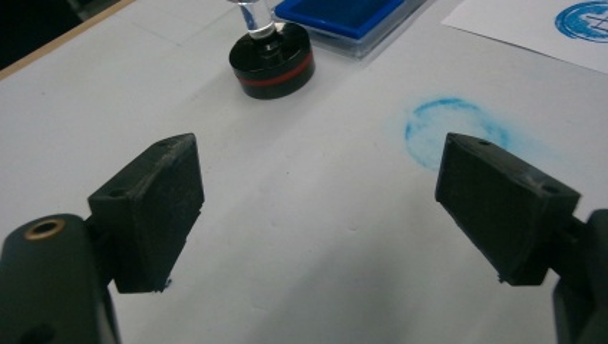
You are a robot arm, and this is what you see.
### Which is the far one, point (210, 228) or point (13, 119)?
point (13, 119)

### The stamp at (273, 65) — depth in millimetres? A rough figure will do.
183 millimetres

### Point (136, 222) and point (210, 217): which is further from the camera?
point (210, 217)

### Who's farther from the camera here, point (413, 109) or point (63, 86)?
point (63, 86)

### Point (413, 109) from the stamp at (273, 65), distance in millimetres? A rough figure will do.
84 millimetres

